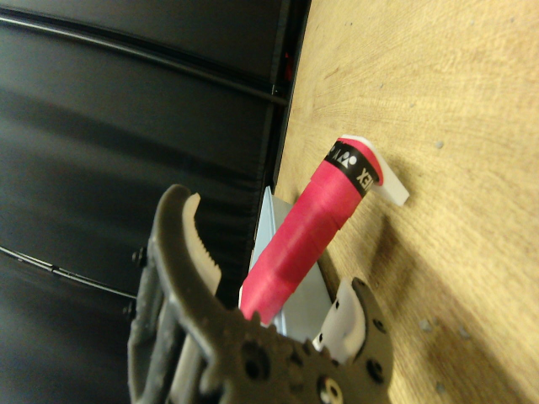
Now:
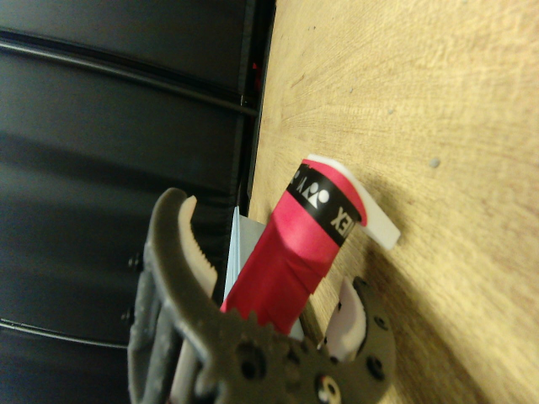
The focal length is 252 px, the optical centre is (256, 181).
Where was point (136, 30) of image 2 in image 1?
[177, 20]
